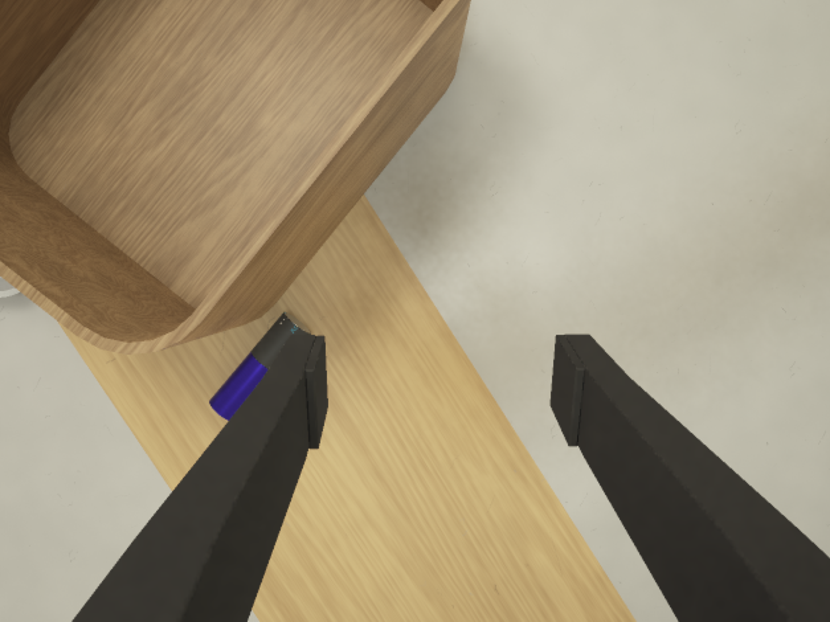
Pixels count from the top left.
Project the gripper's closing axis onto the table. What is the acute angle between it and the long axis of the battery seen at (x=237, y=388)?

roughly 50°

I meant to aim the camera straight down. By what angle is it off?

roughly 3°

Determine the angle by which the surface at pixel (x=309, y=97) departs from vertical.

roughly 90°

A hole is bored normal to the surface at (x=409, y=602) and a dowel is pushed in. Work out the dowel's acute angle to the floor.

roughly 90°

